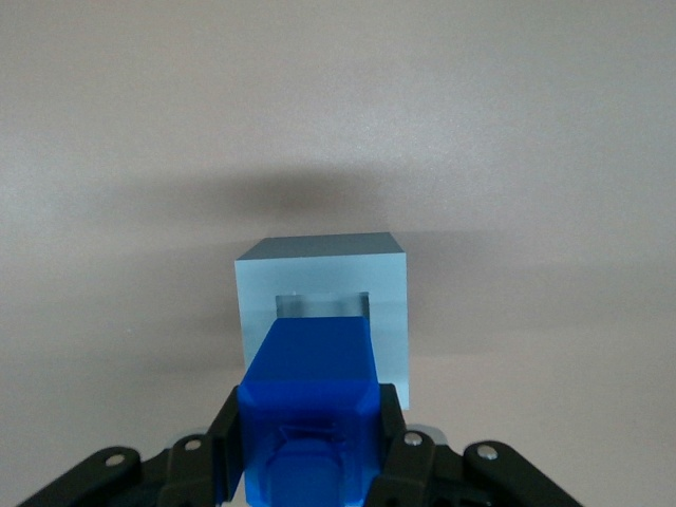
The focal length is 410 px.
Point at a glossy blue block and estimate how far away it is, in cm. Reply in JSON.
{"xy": [308, 393], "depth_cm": 12.6}
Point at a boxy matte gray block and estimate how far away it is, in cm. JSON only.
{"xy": [339, 275], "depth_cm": 21.4}
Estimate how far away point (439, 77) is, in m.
0.271
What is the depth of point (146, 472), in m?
0.102
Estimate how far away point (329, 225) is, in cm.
28.8
